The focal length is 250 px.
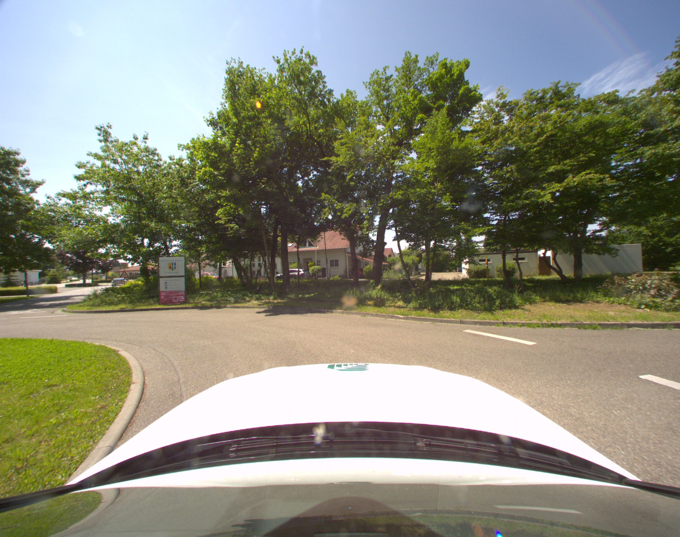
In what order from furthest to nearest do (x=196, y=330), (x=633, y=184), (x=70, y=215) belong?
(x=70, y=215) > (x=633, y=184) > (x=196, y=330)

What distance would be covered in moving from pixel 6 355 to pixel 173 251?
16.2 m

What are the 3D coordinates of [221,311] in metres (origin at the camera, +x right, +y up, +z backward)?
(-5.36, -1.90, -11.02)

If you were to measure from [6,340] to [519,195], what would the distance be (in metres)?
16.0

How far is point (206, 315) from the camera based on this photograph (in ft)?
32.5

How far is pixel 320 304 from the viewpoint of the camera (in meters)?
11.0

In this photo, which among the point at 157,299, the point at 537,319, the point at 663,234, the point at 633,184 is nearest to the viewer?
the point at 537,319

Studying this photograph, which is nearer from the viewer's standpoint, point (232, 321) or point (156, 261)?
point (232, 321)

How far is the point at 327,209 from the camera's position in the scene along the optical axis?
1106 cm

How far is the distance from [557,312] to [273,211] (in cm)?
1161

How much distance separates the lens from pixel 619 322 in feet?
19.7

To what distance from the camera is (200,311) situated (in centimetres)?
1112

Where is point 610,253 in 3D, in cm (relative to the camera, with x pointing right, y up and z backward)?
(1963, 100, -1877)

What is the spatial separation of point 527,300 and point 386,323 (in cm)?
503

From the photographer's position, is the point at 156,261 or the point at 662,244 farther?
the point at 662,244

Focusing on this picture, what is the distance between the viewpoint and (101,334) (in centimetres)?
680

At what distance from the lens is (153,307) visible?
12.7m

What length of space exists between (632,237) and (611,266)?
6319 millimetres

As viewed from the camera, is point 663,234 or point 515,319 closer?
point 515,319

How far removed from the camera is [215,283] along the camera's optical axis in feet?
87.0

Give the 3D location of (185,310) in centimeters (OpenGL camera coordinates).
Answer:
(-769, -206, -1229)

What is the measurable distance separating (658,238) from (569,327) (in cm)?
2912

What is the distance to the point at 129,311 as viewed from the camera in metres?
12.2
